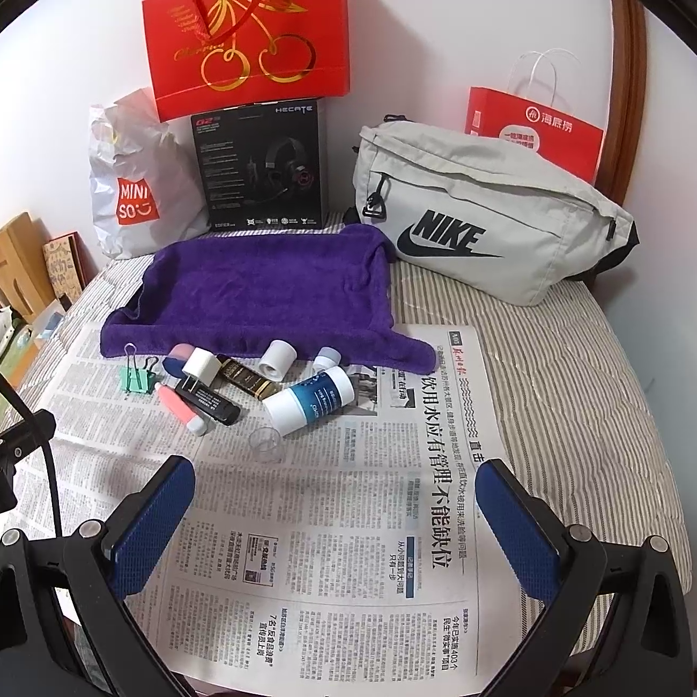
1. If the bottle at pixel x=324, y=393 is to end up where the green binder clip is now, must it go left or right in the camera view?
left
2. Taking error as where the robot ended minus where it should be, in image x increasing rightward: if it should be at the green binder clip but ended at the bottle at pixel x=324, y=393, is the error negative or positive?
positive
